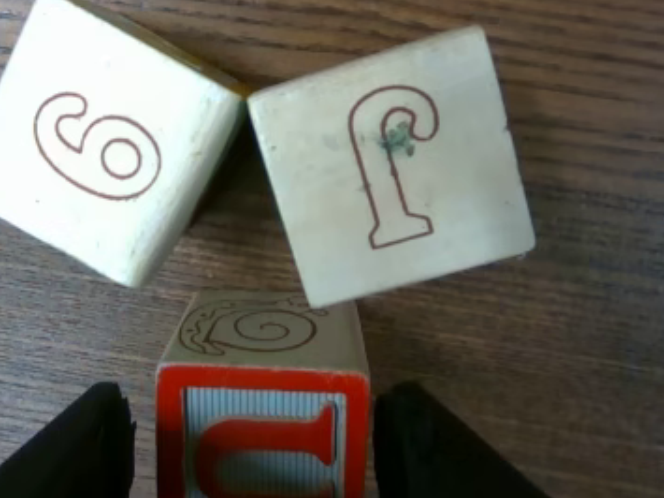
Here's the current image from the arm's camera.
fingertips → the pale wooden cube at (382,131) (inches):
1.9
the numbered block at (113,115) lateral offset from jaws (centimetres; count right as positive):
-1.8
